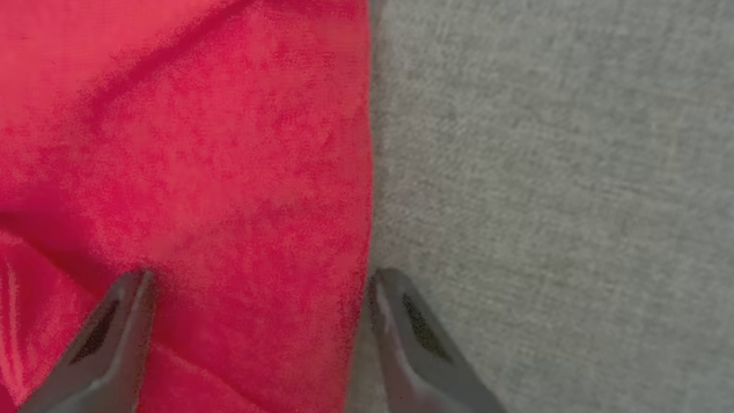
What's the distance to the spot at pixel (471, 242) from the camera position? No need to be exact. Answer in a sentence.
Answer:
From the lens, the spot at pixel (471, 242) is about 9 cm away.
Judging from the image, how far is the spot at pixel (563, 58) from the spot at pixel (706, 215)? No need to be exact. Reply in plain English.
Answer:
Straight-line distance, the spot at pixel (563, 58) to the spot at pixel (706, 215): 3 cm.
What is the distance between the spot at pixel (147, 280) and the spot at pixel (710, 37), measured point to point? No need to be exact. Answer in a sentence.
Answer:
The distance separating the spot at pixel (147, 280) and the spot at pixel (710, 37) is roughly 9 cm.
What's the depth to the spot at pixel (581, 112)? No need to be exact. Answer in a sentence.
Answer:
From where the picture was taken, the spot at pixel (581, 112) is about 9 cm away.
Camera-to-spot at pixel (706, 215) range? No need to be exact. Answer in a sentence.
Answer:
The estimated depth of the spot at pixel (706, 215) from the camera is 9 cm.
What distance separates the spot at pixel (563, 58) from the camera? No need to be exact. Answer in a sentence.
Answer:
The spot at pixel (563, 58) is at a depth of 9 cm.
Checking: how far is the spot at pixel (710, 37) from my camera right now? No need to be exact. Answer in a sentence.
Answer:
The distance between the lens and the spot at pixel (710, 37) is 9 cm.
In this picture, how far from the camera is the spot at pixel (500, 267)? No need to be exact. Answer in a sentence.
Answer:
The spot at pixel (500, 267) appears at a camera distance of 9 cm.
